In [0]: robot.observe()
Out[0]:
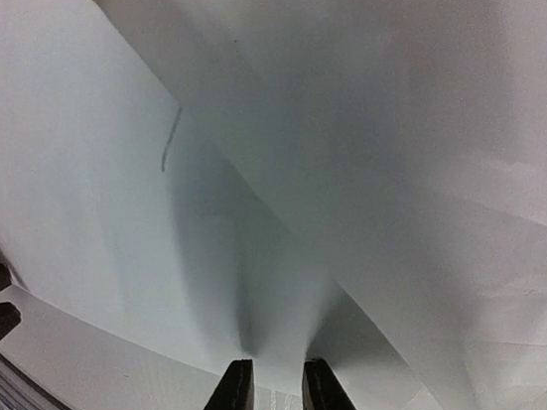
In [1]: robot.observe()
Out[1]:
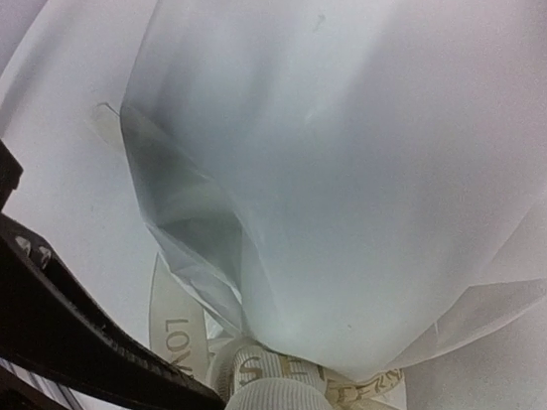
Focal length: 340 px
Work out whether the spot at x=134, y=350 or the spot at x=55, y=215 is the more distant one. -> Comparing the spot at x=134, y=350 with the spot at x=55, y=215, the object at greater depth is the spot at x=55, y=215.
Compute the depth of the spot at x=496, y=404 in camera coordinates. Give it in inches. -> The camera depth at the spot at x=496, y=404 is 4.5 inches.
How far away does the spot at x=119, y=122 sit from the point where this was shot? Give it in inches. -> The distance between the lens and the spot at x=119, y=122 is 9.7 inches.
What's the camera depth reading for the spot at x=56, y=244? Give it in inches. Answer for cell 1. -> The distance from the camera to the spot at x=56, y=244 is 9.9 inches.
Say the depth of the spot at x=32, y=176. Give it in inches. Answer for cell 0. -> The distance from the camera to the spot at x=32, y=176 is 5.3 inches.
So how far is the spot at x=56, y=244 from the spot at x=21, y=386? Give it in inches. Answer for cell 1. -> Between the spot at x=56, y=244 and the spot at x=21, y=386, the distance is 8.1 inches.
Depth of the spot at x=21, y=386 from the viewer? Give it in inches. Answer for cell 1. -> From the lens, the spot at x=21, y=386 is about 3.0 inches away.
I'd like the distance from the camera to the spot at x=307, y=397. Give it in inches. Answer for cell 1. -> Measured from the camera, the spot at x=307, y=397 is 2.5 inches away.
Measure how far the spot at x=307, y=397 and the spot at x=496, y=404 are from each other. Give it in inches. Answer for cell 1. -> The real-world distance between the spot at x=307, y=397 and the spot at x=496, y=404 is approximately 4.6 inches.
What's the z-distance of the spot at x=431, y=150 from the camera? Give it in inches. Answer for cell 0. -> The z-distance from the camera to the spot at x=431, y=150 is 3.2 inches.
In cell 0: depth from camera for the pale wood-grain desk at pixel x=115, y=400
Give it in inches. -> The range from the camera to the pale wood-grain desk at pixel x=115, y=400 is 6.7 inches.
